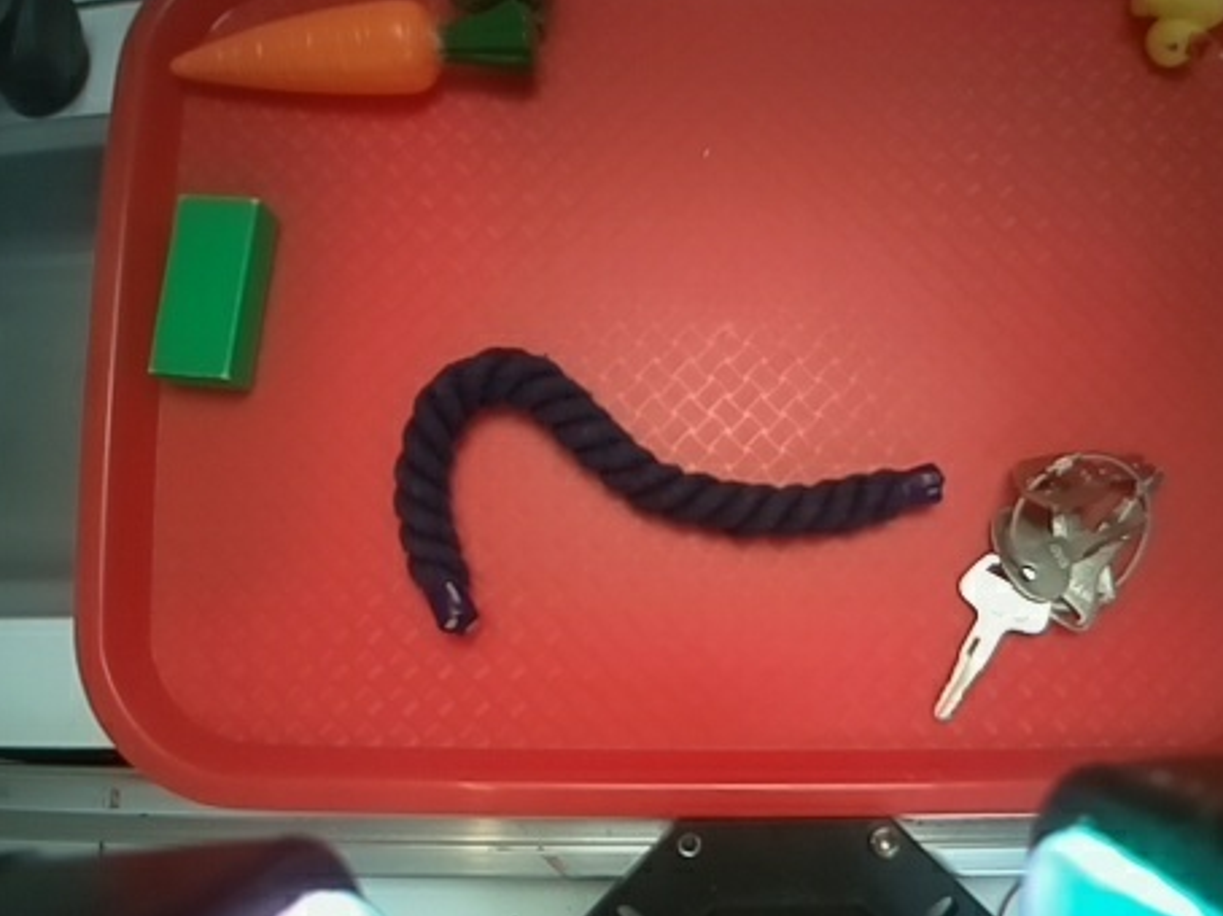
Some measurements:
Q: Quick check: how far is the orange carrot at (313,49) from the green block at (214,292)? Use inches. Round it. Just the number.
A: 3
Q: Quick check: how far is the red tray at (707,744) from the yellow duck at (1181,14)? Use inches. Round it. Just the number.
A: 12
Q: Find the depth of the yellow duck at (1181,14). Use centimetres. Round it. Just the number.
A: 29
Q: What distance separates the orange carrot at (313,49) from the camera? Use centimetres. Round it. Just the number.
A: 27
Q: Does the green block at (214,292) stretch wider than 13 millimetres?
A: Yes
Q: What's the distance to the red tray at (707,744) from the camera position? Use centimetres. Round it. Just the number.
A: 28
